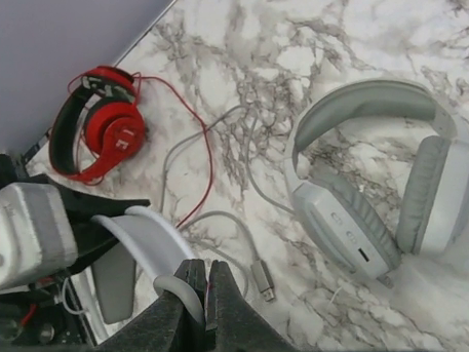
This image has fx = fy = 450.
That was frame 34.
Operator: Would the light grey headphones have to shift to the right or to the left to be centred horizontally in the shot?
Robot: left
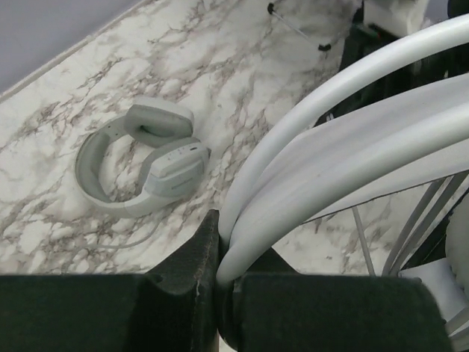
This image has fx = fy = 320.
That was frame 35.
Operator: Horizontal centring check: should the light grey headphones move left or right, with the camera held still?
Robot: right
